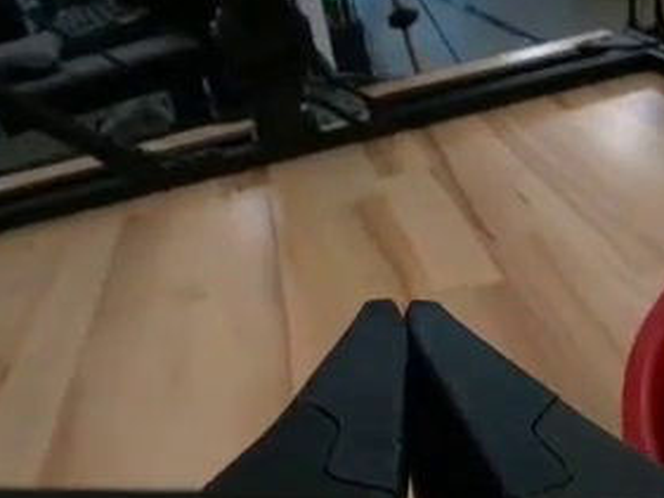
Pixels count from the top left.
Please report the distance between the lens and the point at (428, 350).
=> 3.5 in
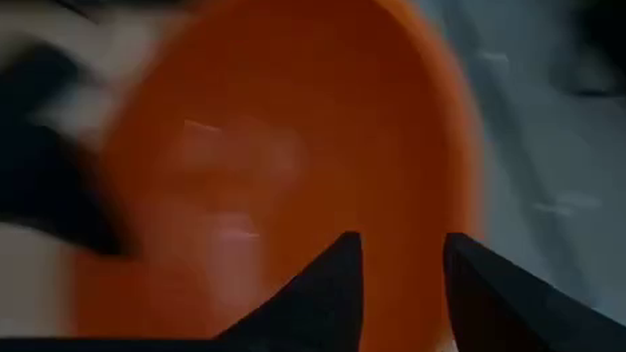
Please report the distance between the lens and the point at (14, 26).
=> 16.1 in
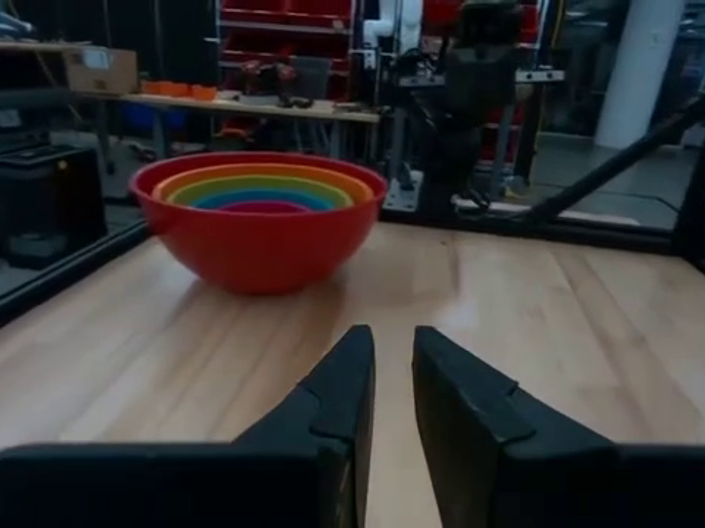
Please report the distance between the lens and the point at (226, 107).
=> 106.1 in
